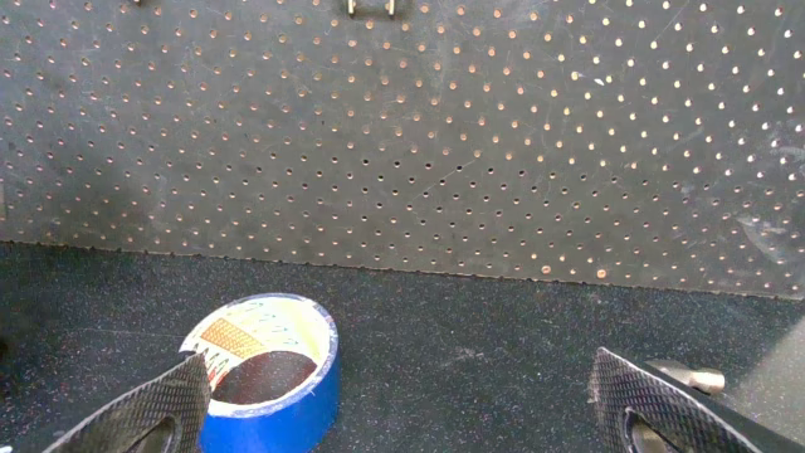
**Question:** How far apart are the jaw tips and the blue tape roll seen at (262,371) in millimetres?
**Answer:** 213

